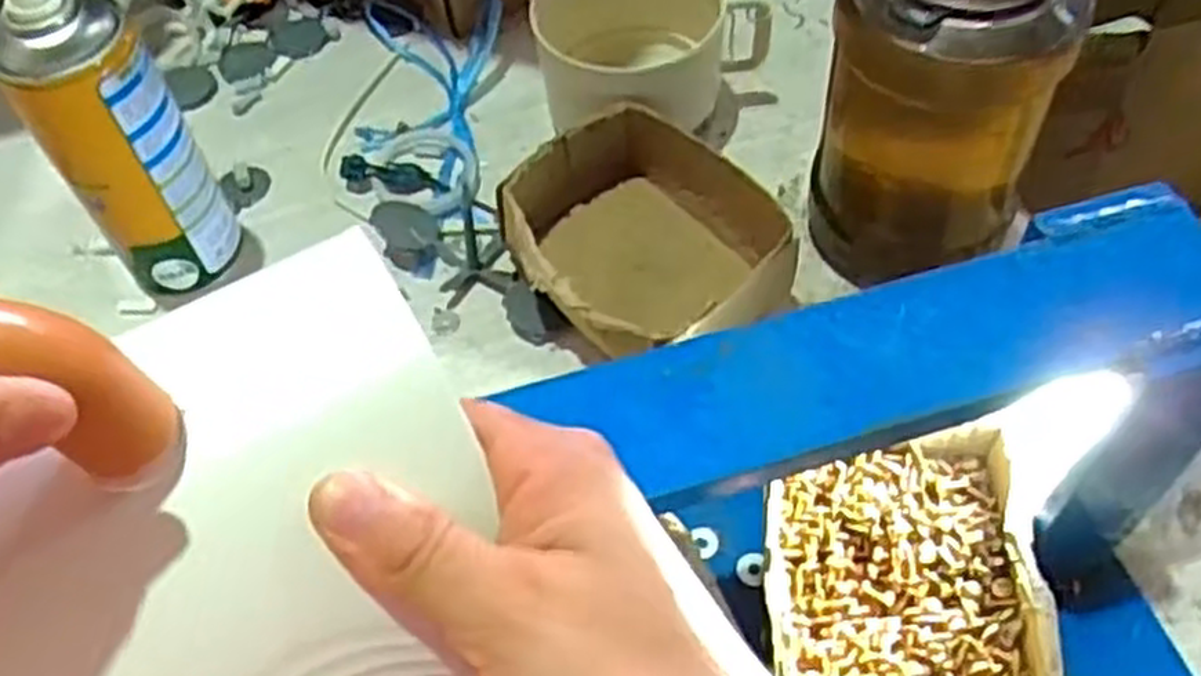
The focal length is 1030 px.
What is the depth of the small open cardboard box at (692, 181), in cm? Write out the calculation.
Endpoints: (554, 137), (748, 324)
True size ~ 14.0 cm
Size in the image = sqrt((748 - 554)**2 + (324 - 137)**2) = 269 px
Distance from the camera = focal length * true size / size in the image = 1030 * 14.0 / 269 = 53.6 cm
